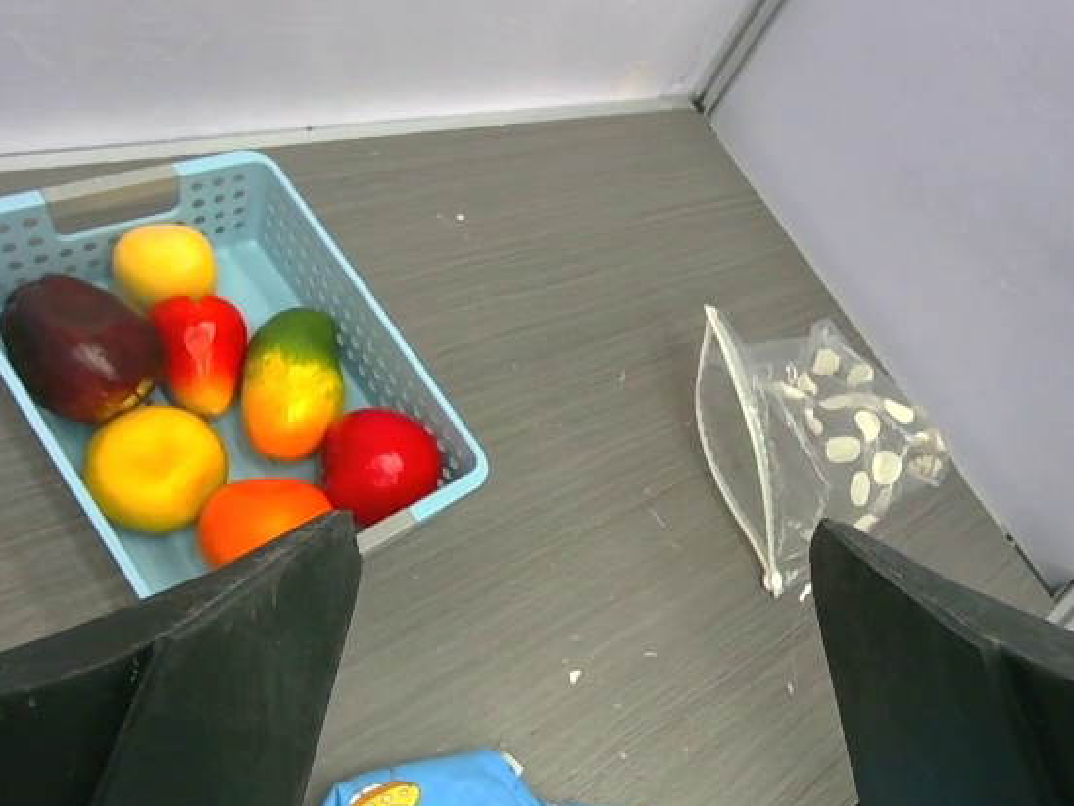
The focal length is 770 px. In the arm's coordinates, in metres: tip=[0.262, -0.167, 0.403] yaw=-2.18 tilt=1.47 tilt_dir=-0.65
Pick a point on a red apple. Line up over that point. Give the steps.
Red apple: at (383, 461)
Where the gripper would land: (346, 789)
Error right in the image ≈ -0.014 m, ignoring height (the point only appears right of the landing spot because of the viewpoint)
Error up in the image ≈ 0.183 m
Image right, in the arm's axes = (cos(yaw), sin(yaw)) = (cos(-2.18), sin(-2.18)) = (-0.572, -0.820)
Image up, in the arm's axes = (-sin(yaw), cos(yaw)) = (0.820, -0.572)
Move = error right × image right + error up × image up = -0.014 × (-0.572, -0.820) + 0.183 × (0.820, -0.572) = (0.158, -0.093) m
Target = tip + move = (0.262, -0.167) + (0.158, -0.093) = (0.420, -0.260) m
Length of the move = √(0.158² + (-0.093)²) = 0.183 m
Lined up already (within 0.02 m)? 0.183 ≥ 0.02, so no
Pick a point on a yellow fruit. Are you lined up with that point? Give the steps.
Yellow fruit: at (155, 461)
Where the gripper would land: (346, 789)
Error right in the image ≈ -0.139 m
Error up in the image ≈ 0.162 m
Image right, in the arm's axes = (cos(yaw), sin(yaw)) = (cos(-2.18), sin(-2.18)) = (-0.572, -0.820)
Image up, in the arm's axes = (-sin(yaw), cos(yaw)) = (0.820, -0.572)
Move = error right × image right + error up × image up = -0.139 × (-0.572, -0.820) + 0.162 × (0.820, -0.572) = (0.212, 0.021) m
Target = tip + move = (0.262, -0.167) + (0.212, 0.021) = (0.474, -0.146) m
Length of the move = √(0.212² + 0.021²) = 0.213 m
Lined up (within 0.02 m)? 0.213 ≥ 0.02, so no
